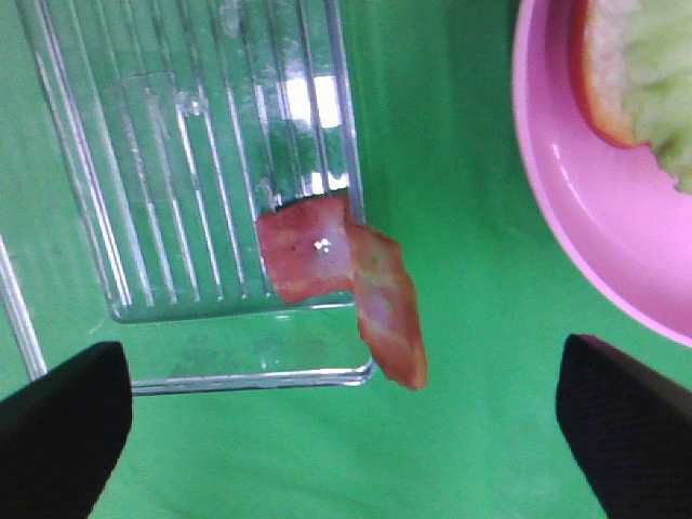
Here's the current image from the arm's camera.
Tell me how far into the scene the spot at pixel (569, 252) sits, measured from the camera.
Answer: The camera is 0.185 meters from the spot at pixel (569, 252).
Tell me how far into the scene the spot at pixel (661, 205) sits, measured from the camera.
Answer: The camera is 0.207 meters from the spot at pixel (661, 205).
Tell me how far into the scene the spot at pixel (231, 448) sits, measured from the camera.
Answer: The camera is 0.268 meters from the spot at pixel (231, 448).
